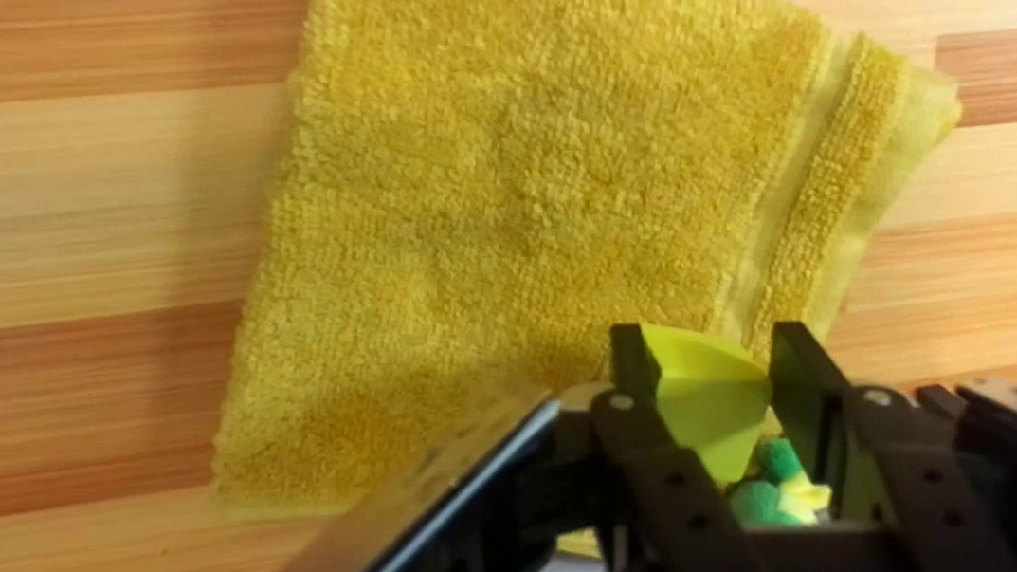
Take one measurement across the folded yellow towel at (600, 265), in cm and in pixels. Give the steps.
Actual size ≈ 16.8 cm
Edges: (275, 197), (836, 315)
Size in pixels = sqrt((836 - 275)^2 + (315 - 197)^2) = 573 px
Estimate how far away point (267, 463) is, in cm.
19.9
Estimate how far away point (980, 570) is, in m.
0.078
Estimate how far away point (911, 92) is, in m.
0.187
